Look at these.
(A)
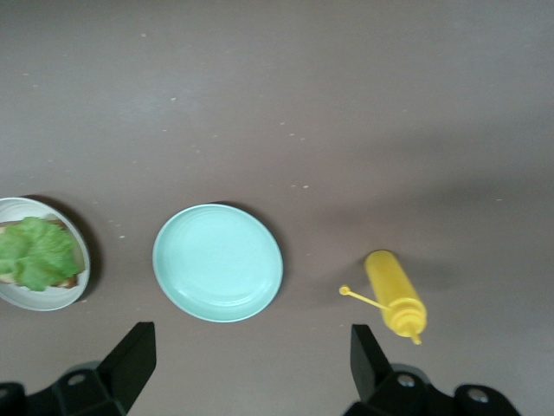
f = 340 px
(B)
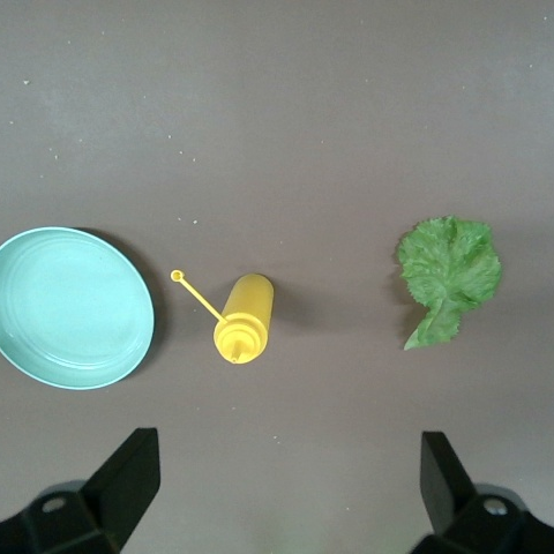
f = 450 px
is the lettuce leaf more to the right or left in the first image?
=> left
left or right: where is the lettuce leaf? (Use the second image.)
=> right
